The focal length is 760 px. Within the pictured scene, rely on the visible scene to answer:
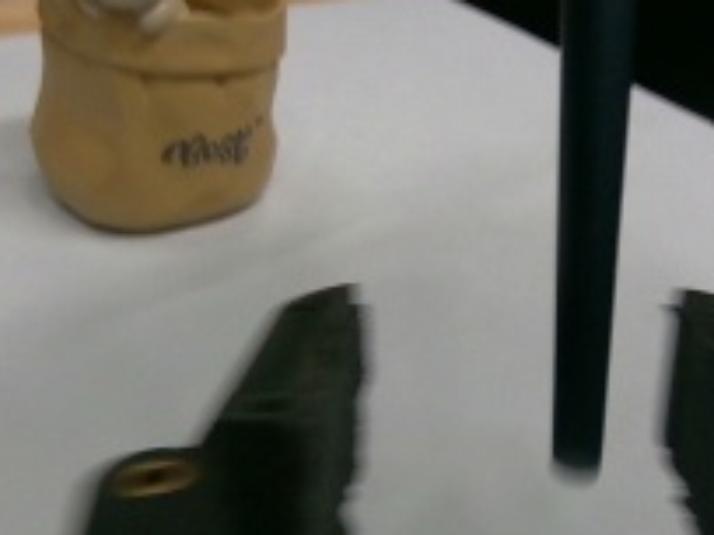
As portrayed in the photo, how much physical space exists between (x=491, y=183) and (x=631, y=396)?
0.143 meters

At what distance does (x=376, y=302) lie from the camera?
27.5 cm

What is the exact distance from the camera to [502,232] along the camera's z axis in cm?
33.1

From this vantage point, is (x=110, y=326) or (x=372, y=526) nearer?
(x=372, y=526)

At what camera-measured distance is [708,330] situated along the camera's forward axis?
0.089 m

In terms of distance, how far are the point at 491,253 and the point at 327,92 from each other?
0.492 feet

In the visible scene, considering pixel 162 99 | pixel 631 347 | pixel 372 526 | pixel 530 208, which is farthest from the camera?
pixel 530 208

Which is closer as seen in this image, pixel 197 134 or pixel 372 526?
pixel 372 526

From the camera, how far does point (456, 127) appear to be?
0.411 metres

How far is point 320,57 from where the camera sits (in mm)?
456

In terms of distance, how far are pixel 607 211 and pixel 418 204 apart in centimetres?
25.3

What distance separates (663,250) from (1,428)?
0.277 m

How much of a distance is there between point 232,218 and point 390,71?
19.4 cm

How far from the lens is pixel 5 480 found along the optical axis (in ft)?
0.626

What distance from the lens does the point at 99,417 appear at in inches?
8.34

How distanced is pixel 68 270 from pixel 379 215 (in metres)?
0.123

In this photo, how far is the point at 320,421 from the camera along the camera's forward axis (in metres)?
0.077

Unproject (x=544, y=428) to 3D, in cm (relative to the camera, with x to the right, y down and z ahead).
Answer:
(6.0, 5.1, 23.5)

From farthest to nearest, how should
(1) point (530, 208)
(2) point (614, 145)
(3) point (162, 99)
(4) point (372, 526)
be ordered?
(1) point (530, 208) > (3) point (162, 99) > (4) point (372, 526) > (2) point (614, 145)

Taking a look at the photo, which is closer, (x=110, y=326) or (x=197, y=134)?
(x=110, y=326)

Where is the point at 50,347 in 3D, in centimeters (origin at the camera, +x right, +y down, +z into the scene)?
(-8.8, 2.4, 23.0)

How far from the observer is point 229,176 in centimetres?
28.5

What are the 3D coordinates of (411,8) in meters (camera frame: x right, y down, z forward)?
(0.041, -0.187, 0.565)
